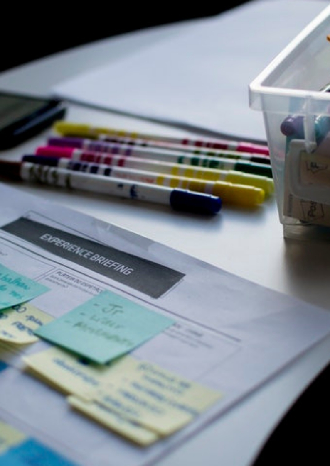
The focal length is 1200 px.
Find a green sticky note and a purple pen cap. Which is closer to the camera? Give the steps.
Green sticky note: at (105, 328), depth ≈ 80.5 cm
Purple pen cap: at (194, 201), depth ≈ 94.8 cm
Compare the depths: 80.5 < 94.8
Answer: green sticky note
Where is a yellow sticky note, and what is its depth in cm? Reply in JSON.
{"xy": [154, 396], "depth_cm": 74.6}
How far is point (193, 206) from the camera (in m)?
0.949
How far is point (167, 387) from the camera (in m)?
0.754
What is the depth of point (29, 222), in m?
0.946
